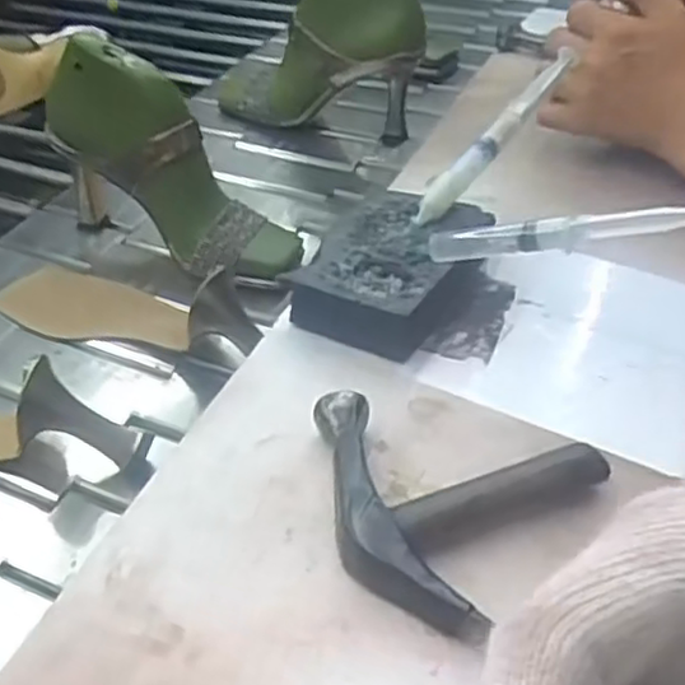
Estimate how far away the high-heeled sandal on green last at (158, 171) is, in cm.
62.7
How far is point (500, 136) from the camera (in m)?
0.522
